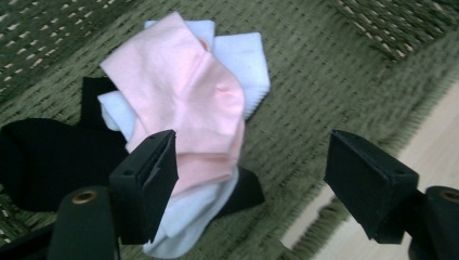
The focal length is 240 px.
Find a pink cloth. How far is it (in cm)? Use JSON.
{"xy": [181, 89], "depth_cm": 17.8}
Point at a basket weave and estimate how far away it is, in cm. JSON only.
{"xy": [362, 56], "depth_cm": 25.8}
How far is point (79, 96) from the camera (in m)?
0.225
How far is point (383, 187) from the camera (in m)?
0.068
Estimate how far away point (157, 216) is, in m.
0.080
